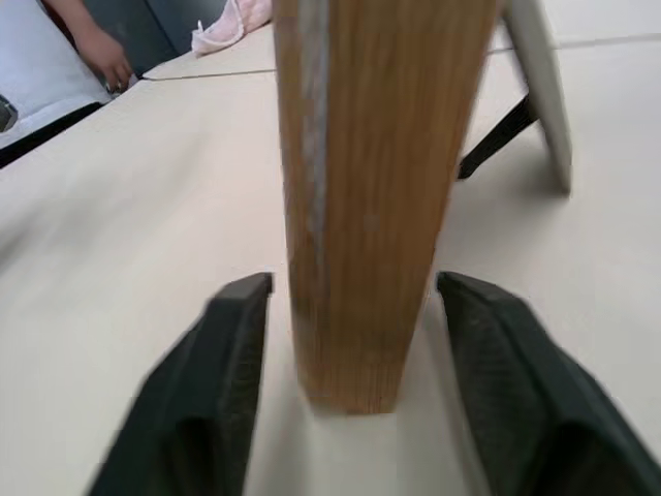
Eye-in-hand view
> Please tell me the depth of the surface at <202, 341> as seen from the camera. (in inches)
2.7 inches
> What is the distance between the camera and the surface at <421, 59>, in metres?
0.063 metres
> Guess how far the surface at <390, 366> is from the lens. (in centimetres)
9.6 centimetres
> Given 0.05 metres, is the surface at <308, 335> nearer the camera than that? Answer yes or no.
no
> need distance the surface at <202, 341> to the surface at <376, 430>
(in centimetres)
6.2 centimetres
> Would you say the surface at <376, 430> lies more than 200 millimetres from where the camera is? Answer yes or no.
no
